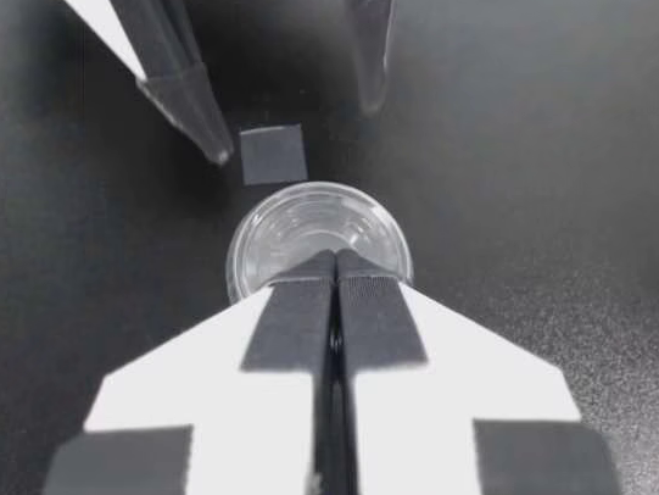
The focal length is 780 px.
Input: Estimate the distance from the camera to pixel 59,5.
Output: 0.230m.
Input: Where along the depth axis is pixel 557,67, counting from the camera?
Output: 0.239m.
Input: I'd like the distance from the camera to pixel 638,365.
Output: 0.210m.
Input: What's the range from the camera to pixel 587,335?
Output: 0.212m.
Input: Between pixel 557,67 and pixel 587,335, what's the distance?
Output: 0.085m.
